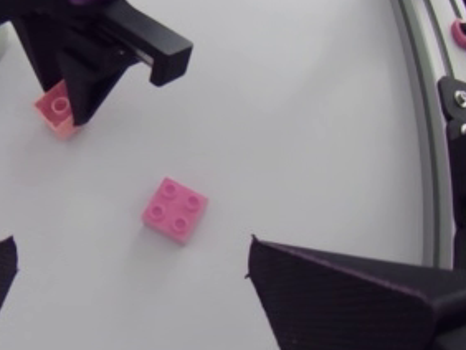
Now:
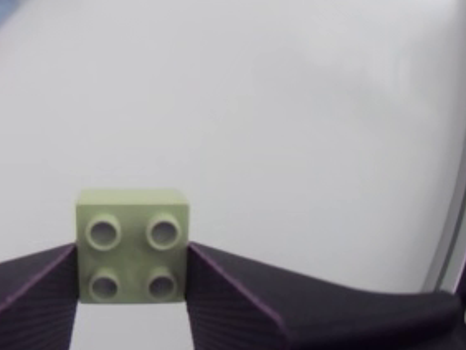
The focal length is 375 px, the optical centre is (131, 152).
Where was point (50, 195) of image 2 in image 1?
[53, 257]
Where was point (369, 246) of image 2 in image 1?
[358, 207]
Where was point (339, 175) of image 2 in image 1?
[308, 155]
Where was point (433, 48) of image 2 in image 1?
[357, 13]
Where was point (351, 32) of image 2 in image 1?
[277, 27]
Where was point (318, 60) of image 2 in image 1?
[255, 62]
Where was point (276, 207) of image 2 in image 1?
[261, 202]
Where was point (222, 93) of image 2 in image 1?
[179, 119]
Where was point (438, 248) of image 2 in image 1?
[424, 185]
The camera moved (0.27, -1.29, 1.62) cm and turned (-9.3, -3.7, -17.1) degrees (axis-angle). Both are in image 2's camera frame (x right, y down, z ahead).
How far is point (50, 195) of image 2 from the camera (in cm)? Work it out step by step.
Same point in image 1: (53, 257)
Lens distortion: too large to triangulate
Estimated depth ≈ 23.9 cm
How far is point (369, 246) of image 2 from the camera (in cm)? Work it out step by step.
Same point in image 1: (358, 207)
Lens distortion: too large to triangulate
Estimated depth ≈ 21.0 cm
